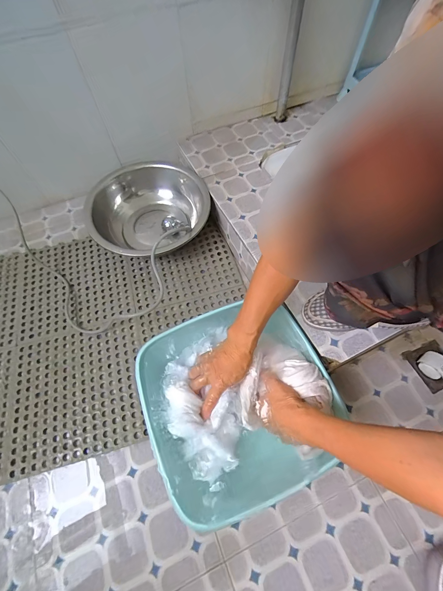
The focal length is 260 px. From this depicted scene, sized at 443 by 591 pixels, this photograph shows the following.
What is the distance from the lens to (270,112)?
88.7 centimetres

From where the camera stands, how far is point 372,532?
0.454 m

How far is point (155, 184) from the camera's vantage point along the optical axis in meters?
0.791

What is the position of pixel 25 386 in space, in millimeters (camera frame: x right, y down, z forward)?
(-451, 209, 592)

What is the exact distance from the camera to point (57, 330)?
0.652m

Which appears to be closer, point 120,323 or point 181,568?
point 181,568

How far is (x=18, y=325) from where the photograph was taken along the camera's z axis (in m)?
0.667

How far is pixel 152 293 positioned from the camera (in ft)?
2.270

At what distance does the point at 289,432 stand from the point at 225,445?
10.8cm

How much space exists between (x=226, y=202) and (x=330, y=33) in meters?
0.601

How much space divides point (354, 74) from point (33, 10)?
0.929 metres

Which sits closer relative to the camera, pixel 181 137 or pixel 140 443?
pixel 140 443

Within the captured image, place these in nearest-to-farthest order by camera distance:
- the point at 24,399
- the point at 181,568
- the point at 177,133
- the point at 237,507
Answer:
the point at 237,507
the point at 181,568
the point at 24,399
the point at 177,133

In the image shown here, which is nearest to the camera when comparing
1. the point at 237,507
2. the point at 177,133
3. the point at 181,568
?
the point at 237,507

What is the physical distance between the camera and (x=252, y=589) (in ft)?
1.386

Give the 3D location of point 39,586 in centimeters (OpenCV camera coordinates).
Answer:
(-30.9, 49.4, 43.8)

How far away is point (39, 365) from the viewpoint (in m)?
0.613

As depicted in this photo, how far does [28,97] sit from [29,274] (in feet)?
1.973

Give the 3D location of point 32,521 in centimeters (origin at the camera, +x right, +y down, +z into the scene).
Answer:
(-35.2, 42.1, 48.1)

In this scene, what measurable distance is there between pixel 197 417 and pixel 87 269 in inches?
20.75

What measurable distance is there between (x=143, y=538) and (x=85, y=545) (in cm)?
10.3

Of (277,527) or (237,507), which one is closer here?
(237,507)

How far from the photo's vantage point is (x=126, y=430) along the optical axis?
1.755 ft
